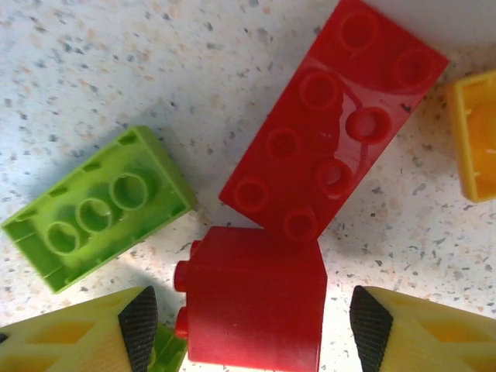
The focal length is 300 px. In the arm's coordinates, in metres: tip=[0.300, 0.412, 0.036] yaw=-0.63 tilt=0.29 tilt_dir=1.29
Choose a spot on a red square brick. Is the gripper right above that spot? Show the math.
Red square brick: at (256, 303)
Spot straight below the gripper: (253, 301)
Offset right in the picture ≈ 0.002 m
Offset up in the picture ≈ 0.006 m
Picture right, in the arm's axes = (cos(yaw), sin(yaw)) = (cos(-0.63), sin(-0.63)) = (0.808, -0.589)
Picture up, in the arm's axes = (-sin(yaw), cos(yaw)) = (0.589, 0.808)
Move = offset right × picture right + offset up × picture up = 0.002 × (0.808, -0.589) + 0.006 × (0.589, 0.808) = (0.005, 0.004) m
Target = tip + move = (0.300, 0.412) + (0.005, 0.004) = (0.305, 0.416) m
Distance to move = √(0.005² + 0.004²) = 0.006 m
Lined up (within 0.02 m)? 0.006 < 0.02, so yes
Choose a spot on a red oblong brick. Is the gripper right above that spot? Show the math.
Red oblong brick: at (337, 116)
Spot straight below the gripper: (253, 301)
Offset right in the picture ≈ 0.023 m
Offset up in the picture ≈ 0.055 m
Picture right, in the arm's axes = (cos(yaw), sin(yaw)) = (cos(-0.63), sin(-0.63)) = (0.808, -0.589)
Picture up, in the arm's axes = (-sin(yaw), cos(yaw)) = (0.589, 0.808)
Move = offset right × picture right + offset up × picture up = 0.023 × (0.808, -0.589) + 0.055 × (0.589, 0.808) = (0.051, 0.031) m
Target = tip + move = (0.300, 0.412) + (0.051, 0.031) = (0.351, 0.443) m
Distance to move = √(0.051² + 0.031²) = 0.060 m
Lined up (within 0.02 m)? 0.060 ≥ 0.02, so no
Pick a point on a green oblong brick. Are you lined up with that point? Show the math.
Green oblong brick: at (97, 204)
Spot straight below the gripper: (253, 301)
Offset right in the picture ≈ -0.056 m
Offset up in the picture ≈ 0.027 m
Picture right, in the arm's axes = (cos(yaw), sin(yaw)) = (cos(-0.63), sin(-0.63)) = (0.808, -0.589)
Picture up, in the arm's axes = (-sin(yaw), cos(yaw)) = (0.589, 0.808)
Move = offset right × picture right + offset up × picture up = -0.056 × (0.808, -0.589) + 0.027 × (0.589, 0.808) = (-0.029, 0.055) m
Target = tip + move = (0.300, 0.412) + (-0.029, 0.055) = (0.271, 0.467) m
Distance to move = √((-0.029)² + 0.055²) = 0.062 m
Lined up (within 0.02 m)? 0.062 ≥ 0.02, so no
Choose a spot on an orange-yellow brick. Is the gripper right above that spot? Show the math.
Orange-yellow brick: at (477, 139)
Spot straight below the gripper: (253, 301)
Offset right in the picture ≈ 0.057 m
Offset up in the picture ≈ 0.049 m
Picture right, in the arm's axes = (cos(yaw), sin(yaw)) = (cos(-0.63), sin(-0.63)) = (0.808, -0.589)
Picture up, in the arm's axes = (-sin(yaw), cos(yaw)) = (0.589, 0.808)
Move = offset right × picture right + offset up × picture up = 0.057 × (0.808, -0.589) + 0.049 × (0.589, 0.808) = (0.075, 0.006) m
Target = tip + move = (0.300, 0.412) + (0.075, 0.006) = (0.375, 0.418) m
Distance to move = √(0.075² + 0.006²) = 0.075 m
Lined up (within 0.02 m)? 0.075 ≥ 0.02, so no
